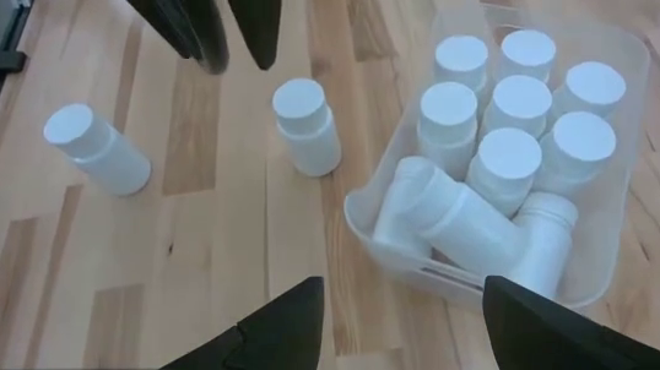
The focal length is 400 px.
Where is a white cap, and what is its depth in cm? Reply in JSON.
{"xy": [77, 132], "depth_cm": 27.4}
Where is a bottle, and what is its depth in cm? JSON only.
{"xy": [99, 151], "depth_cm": 28.9}
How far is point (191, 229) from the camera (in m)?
0.312
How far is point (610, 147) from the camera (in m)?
0.225
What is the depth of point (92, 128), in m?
0.278
